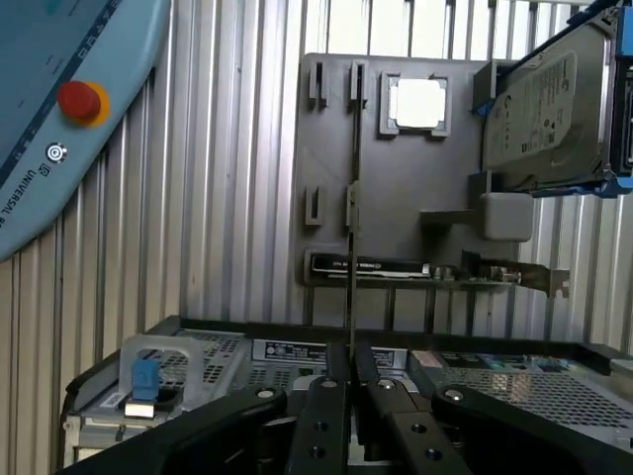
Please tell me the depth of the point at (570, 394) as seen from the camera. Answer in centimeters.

28.3

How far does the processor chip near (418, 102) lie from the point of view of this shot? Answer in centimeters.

34.8

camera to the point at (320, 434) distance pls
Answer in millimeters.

82

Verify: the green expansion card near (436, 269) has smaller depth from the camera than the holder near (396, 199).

Yes.

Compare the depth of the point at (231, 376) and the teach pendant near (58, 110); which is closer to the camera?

point at (231, 376)

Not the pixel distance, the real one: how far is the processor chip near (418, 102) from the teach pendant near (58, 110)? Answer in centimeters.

31.2

